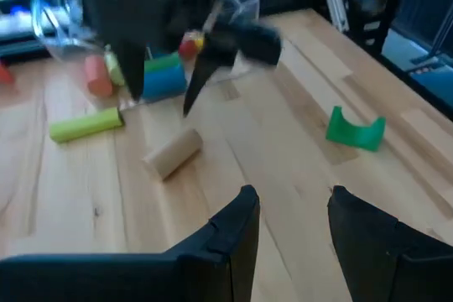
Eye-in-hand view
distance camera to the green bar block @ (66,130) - 32 cm
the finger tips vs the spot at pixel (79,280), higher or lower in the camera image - higher
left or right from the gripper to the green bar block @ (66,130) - left
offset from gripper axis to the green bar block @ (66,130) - left: 25 cm and down: 3 cm
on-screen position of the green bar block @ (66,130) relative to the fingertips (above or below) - above
